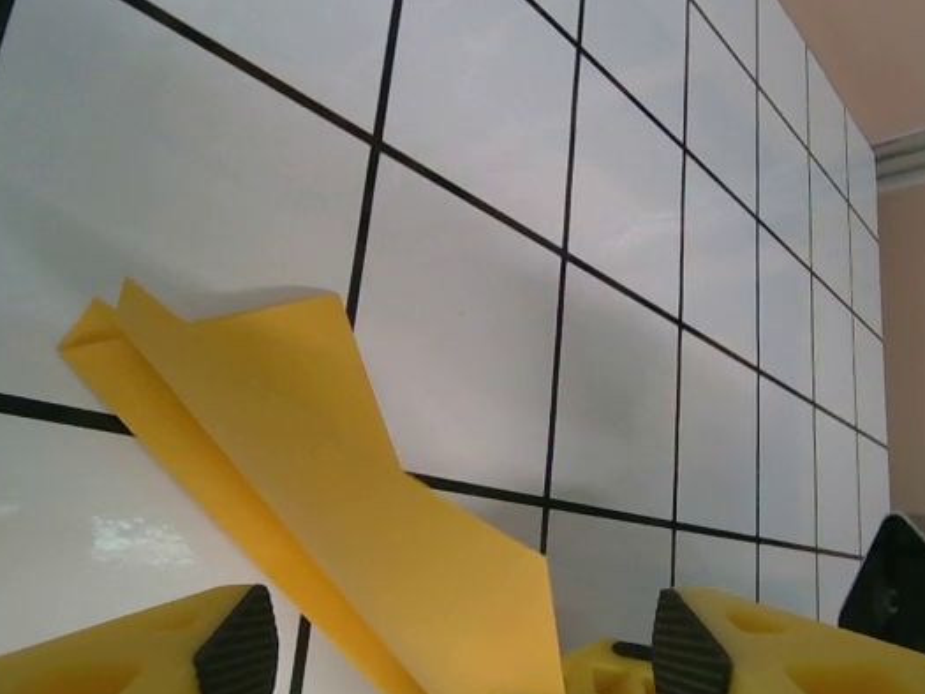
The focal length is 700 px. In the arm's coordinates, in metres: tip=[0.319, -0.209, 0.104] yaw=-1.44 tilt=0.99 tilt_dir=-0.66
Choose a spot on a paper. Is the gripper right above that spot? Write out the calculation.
Paper: at (390, 603)
Where the gripper would land: (157, 564)
Gap right in the image ≈ 0.033 m
Gap up in the image ≈ -0.007 m
Image right, in the arm's axes = (cos(yaw), sin(yaw)) = (cos(-1.44), sin(-1.44)) = (0.130, -0.991)
Image up, in the arm's axes = (-sin(yaw), cos(yaw)) = (0.991, 0.130)
Move = gap right × image right + gap up × image up = 0.033 × (0.130, -0.991) + (-0.007) × (0.991, 0.130) = (-0.003, -0.034) m
New position = tip + move = (0.319, -0.209) + (-0.003, -0.034) = (0.316, -0.243) m
Length of the move = √((-0.003)² + (-0.034)²) = 0.034 m
Lined up (within 0.02 m)? 0.034 ≥ 0.02, so no
